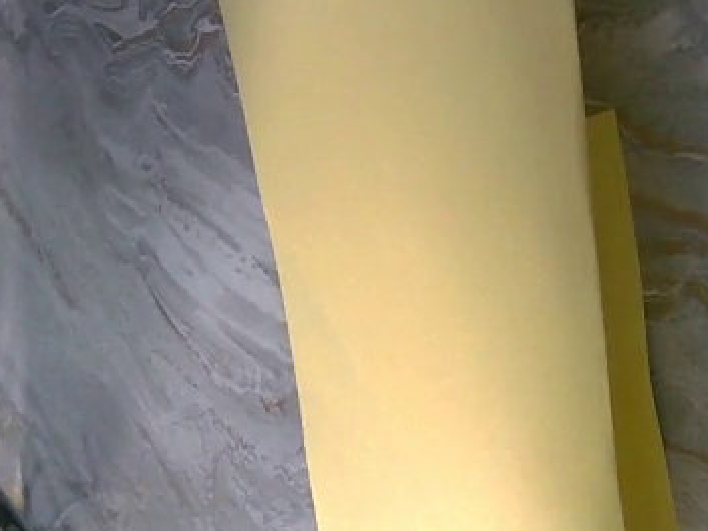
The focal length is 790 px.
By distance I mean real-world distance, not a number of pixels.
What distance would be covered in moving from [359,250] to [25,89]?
21.4 centimetres

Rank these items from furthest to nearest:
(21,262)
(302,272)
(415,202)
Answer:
1. (21,262)
2. (302,272)
3. (415,202)

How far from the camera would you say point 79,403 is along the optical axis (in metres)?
0.323

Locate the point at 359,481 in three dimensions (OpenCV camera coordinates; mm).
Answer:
(1, 45, 162)

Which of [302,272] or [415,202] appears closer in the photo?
[415,202]

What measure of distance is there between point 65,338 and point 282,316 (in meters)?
0.176

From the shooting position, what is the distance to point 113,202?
10.02 inches

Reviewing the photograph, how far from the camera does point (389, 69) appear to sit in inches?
5.28

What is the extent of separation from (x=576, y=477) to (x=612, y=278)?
30 millimetres

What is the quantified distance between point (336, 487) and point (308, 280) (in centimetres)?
4.6

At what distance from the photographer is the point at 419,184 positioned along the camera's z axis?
133 millimetres

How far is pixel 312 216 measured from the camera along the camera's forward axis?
6.27 inches

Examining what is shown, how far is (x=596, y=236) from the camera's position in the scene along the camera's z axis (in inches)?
4.37

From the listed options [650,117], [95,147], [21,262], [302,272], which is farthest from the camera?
[21,262]

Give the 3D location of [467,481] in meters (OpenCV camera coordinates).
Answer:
(0.020, 0.038, 0.134)

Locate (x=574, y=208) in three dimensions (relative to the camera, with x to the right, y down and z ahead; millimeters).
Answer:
(30, -8, 109)

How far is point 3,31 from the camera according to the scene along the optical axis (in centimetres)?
31.8

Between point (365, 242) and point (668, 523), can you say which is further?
point (365, 242)

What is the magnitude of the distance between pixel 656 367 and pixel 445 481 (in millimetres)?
48

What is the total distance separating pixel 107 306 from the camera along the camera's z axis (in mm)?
275

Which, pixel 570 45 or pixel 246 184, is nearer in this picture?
pixel 570 45

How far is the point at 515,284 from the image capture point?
11.9 cm

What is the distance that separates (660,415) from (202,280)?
0.445 feet
